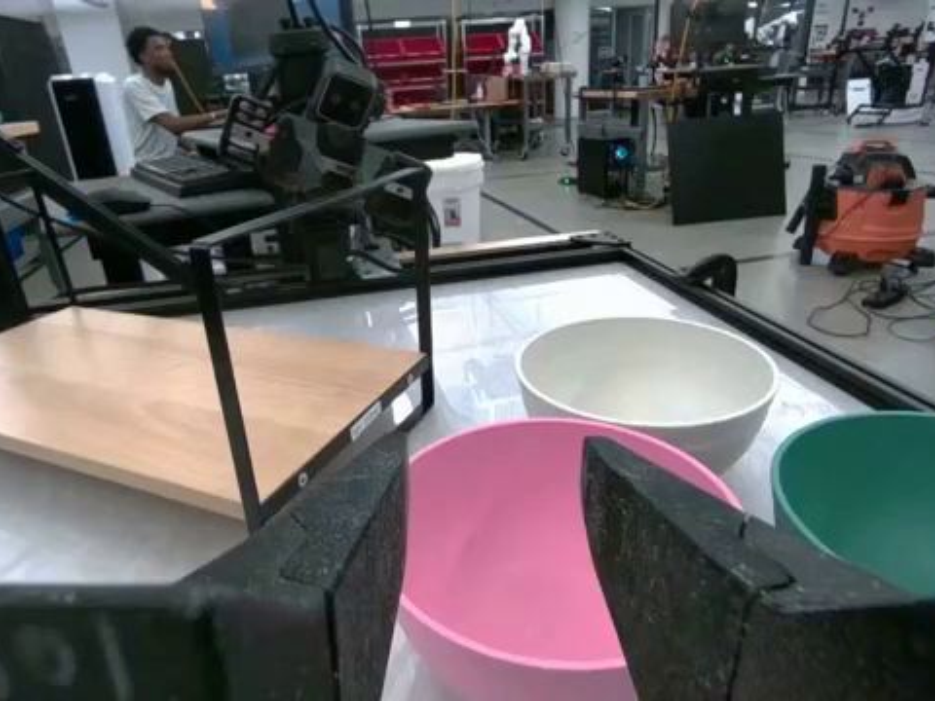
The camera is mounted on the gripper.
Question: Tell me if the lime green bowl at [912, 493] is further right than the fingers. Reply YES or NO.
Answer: YES.

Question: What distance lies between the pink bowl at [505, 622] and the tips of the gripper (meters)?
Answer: Distance is 0.20 m.

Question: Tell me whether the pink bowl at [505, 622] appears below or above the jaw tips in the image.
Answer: In the image, the pink bowl at [505, 622] is below the jaw tips.

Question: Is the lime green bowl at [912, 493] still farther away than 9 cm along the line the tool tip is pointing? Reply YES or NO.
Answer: YES.

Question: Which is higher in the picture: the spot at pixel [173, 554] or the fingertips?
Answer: The fingertips are higher in the picture.

